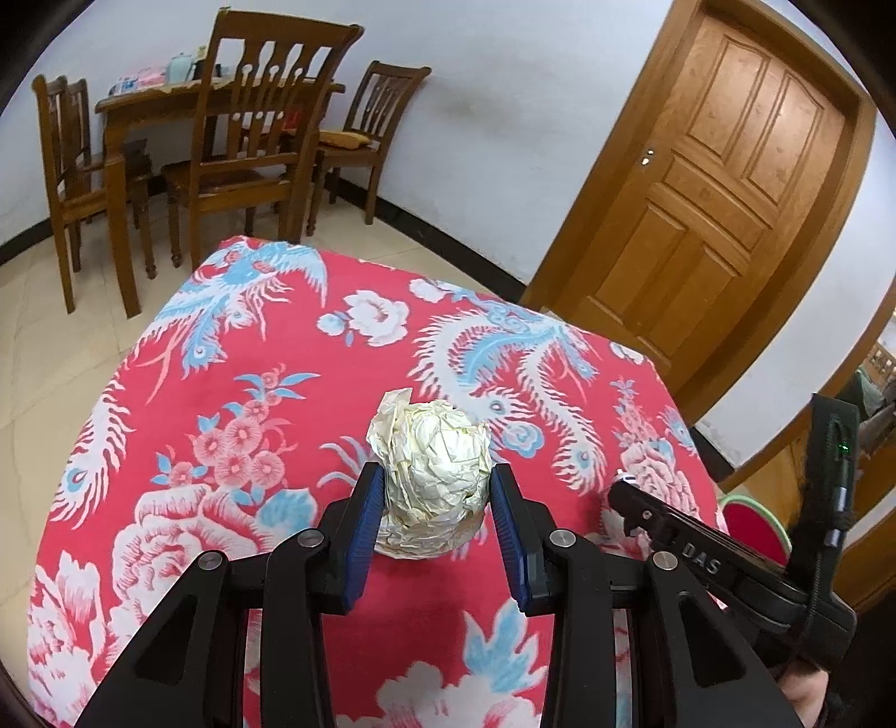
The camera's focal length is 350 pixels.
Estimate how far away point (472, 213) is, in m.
1.482
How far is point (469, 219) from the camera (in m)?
1.510
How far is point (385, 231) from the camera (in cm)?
170.3
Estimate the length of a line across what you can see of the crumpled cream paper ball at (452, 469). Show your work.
Physical size ≈ 3.5 cm
Edges: (386, 475), (492, 467)
Size in the image = sqrt((492 - 386)^2 + (475 - 467)^2) = 106 px
